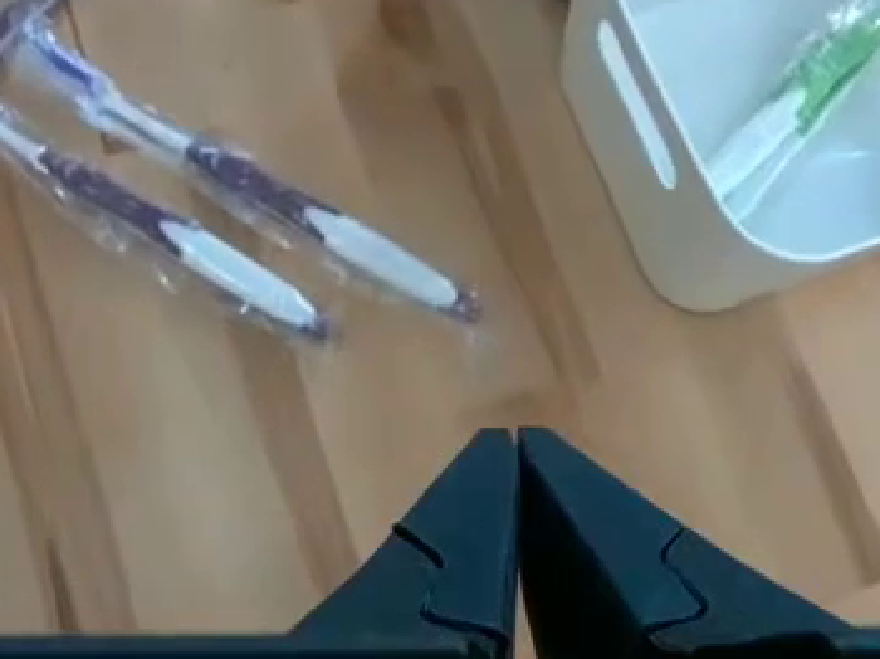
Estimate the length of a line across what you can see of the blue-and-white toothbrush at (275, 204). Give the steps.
Real span ≈ 18.8 cm
Opposite edges: (25, 46), (460, 321)
Span in the image = √((460 − 25)² + (321 − 46)²) = 515 px
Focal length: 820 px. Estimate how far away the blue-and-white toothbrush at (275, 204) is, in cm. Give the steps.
Depth = focal length × real span ÷ span in the image = 820 × 18.8 ÷ 515 = 29.9 cm
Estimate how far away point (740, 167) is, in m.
0.30
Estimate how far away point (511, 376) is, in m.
0.29
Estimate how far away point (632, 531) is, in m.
0.07
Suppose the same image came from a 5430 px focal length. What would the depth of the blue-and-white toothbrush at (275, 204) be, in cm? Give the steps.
Depth = focal length × real span ÷ span in the image = 5430 × 18.8 ÷ 515 = 198.2 cm
